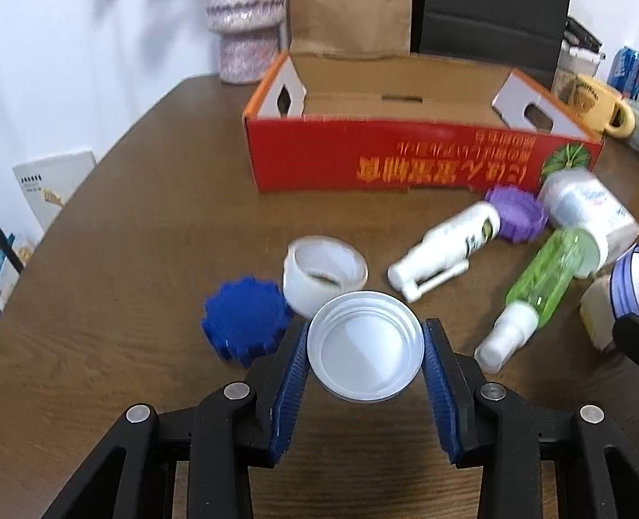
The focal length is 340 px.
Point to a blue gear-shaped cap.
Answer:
[242,325]

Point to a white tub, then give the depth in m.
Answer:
[588, 206], 0.201 m

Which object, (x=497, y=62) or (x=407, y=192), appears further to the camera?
(x=497, y=62)

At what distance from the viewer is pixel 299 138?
24.6 centimetres

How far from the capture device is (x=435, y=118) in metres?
0.389

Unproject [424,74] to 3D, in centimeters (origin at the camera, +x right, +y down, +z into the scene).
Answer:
(13.7, -25.1, 39.8)

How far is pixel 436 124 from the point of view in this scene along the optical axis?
0.753 feet

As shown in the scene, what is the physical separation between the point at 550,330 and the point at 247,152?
32.0 centimetres

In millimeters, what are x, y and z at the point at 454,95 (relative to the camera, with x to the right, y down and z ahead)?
(187, -232, 415)

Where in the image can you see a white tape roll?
(323,272)

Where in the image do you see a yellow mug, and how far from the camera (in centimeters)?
(599, 104), 37.2 centimeters

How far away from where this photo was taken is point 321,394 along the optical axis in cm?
17.0

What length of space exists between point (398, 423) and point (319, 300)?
0.077 metres

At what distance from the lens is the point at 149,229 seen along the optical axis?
26.5 centimetres

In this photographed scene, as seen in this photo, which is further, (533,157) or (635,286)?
(533,157)

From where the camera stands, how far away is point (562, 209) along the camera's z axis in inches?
8.74

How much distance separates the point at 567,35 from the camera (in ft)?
1.212

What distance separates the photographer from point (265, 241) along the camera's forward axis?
0.249 meters

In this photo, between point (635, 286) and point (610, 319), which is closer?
point (635, 286)

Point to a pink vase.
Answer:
[245,15]

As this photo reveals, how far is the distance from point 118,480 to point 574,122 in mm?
418

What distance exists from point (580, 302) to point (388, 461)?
0.169m

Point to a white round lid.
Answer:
(365, 354)
